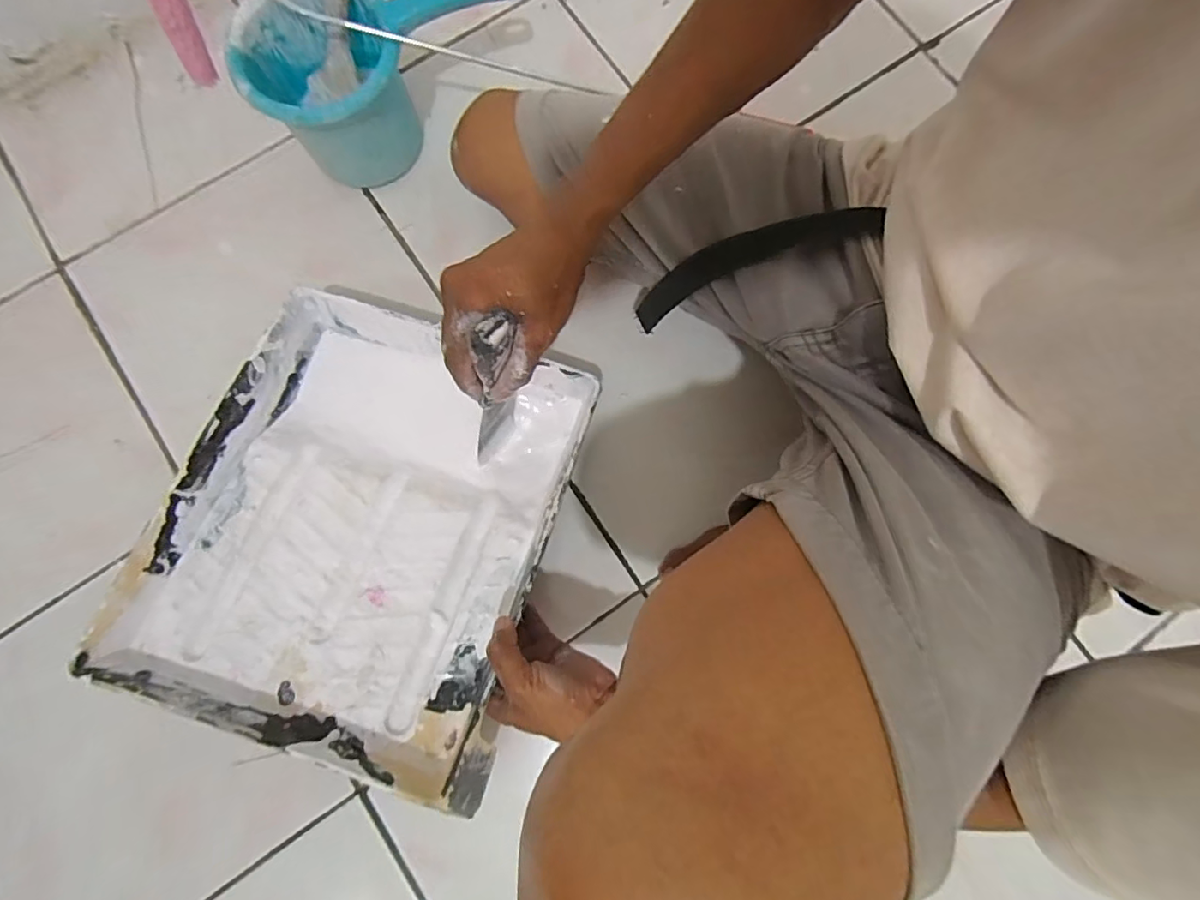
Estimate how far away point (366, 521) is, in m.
0.41
